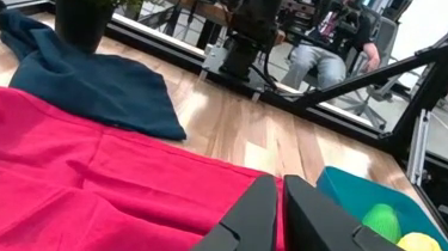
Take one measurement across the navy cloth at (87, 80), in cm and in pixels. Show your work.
Real size: about 23.9 cm
Opposite edges: (9, 47), (177, 119)
Size in the image = sqrt((177 - 9)^2 + (119 - 47)^2) = 183 px
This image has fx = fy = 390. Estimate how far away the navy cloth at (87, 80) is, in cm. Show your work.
Depth = focal length * real size / size in the image = 390 * 23.9 / 183 = 50.9 cm
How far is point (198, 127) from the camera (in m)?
0.55
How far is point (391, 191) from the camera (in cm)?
44.9
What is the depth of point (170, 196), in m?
0.37
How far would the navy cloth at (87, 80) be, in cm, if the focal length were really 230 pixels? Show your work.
Depth = focal length * real size / size in the image = 230 * 23.9 / 183 = 30.0 cm
